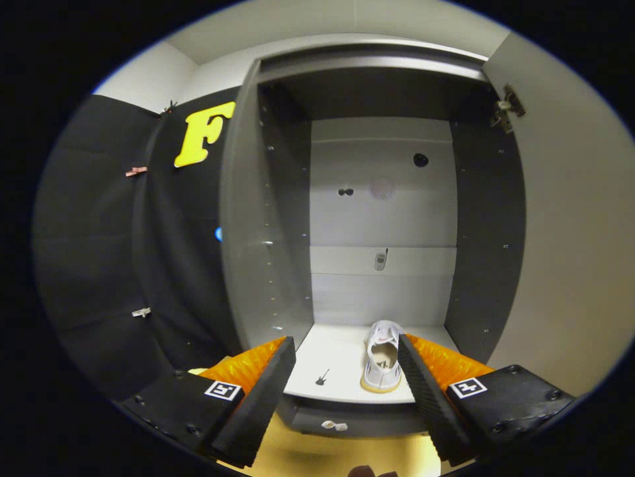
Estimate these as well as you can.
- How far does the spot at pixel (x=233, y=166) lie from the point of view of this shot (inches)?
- 8.5 inches
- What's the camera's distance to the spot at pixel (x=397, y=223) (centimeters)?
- 45.0 centimeters
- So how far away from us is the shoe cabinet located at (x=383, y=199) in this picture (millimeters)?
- 453 millimeters
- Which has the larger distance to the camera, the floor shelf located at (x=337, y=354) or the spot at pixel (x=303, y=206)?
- The spot at pixel (x=303, y=206)
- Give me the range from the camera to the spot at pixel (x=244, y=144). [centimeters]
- 23.1 centimeters
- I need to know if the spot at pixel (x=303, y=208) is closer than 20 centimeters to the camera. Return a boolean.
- False
